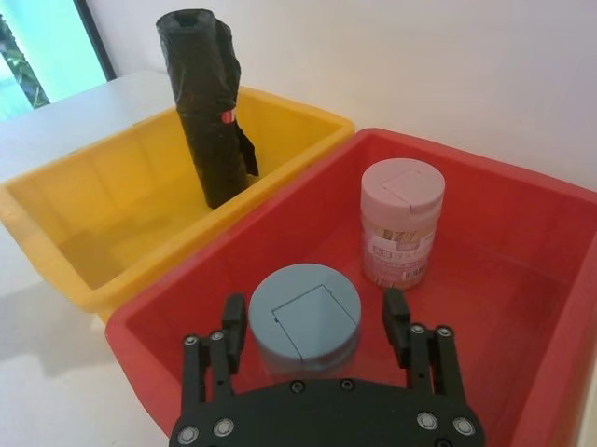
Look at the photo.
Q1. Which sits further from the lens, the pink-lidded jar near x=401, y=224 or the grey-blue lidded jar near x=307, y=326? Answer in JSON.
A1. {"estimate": "pink-lidded jar"}

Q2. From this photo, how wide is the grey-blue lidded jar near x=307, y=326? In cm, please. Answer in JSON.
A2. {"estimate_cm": 4.8}

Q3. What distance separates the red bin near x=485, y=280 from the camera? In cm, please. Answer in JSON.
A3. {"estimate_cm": 25.7}

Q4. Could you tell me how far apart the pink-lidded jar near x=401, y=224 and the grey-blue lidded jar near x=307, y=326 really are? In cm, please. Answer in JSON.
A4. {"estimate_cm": 9.3}

